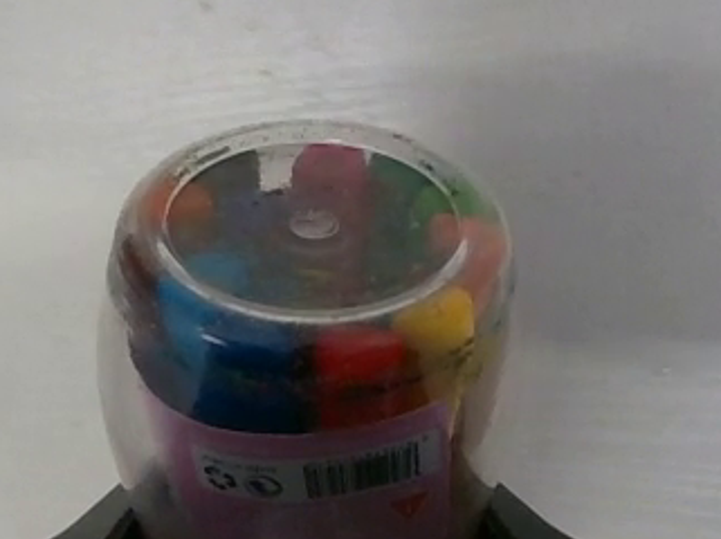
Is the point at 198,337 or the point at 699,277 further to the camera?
the point at 699,277

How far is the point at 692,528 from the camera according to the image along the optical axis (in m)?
0.187

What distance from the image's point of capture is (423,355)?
84mm

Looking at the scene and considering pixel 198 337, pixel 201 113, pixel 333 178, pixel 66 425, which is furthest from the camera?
pixel 66 425

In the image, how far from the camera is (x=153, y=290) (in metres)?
0.083

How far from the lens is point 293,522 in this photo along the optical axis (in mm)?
91

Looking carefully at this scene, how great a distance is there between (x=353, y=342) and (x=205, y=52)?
0.358 ft

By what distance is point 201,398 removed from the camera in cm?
8.3

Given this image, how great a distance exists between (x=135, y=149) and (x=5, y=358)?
7.7cm

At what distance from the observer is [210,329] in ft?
0.263

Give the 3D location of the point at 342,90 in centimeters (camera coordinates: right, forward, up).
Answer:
(-0.4, 16.9, 3.3)

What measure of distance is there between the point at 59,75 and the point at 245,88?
0.139ft

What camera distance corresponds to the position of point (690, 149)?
0.509 feet

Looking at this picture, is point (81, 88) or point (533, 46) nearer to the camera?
point (533, 46)

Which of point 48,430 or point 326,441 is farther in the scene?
point 48,430

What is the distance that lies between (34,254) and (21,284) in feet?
0.034

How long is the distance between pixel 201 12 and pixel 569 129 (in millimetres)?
72

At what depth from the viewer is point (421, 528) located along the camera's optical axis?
9.9 centimetres

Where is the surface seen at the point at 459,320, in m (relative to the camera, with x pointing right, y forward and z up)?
(0.010, 0.087, -0.005)

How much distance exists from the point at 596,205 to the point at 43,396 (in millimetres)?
149

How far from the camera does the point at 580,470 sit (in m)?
0.189

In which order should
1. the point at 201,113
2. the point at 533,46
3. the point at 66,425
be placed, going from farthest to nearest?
the point at 66,425 > the point at 201,113 > the point at 533,46

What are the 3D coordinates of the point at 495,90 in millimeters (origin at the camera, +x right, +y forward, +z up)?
(24, 161, 31)
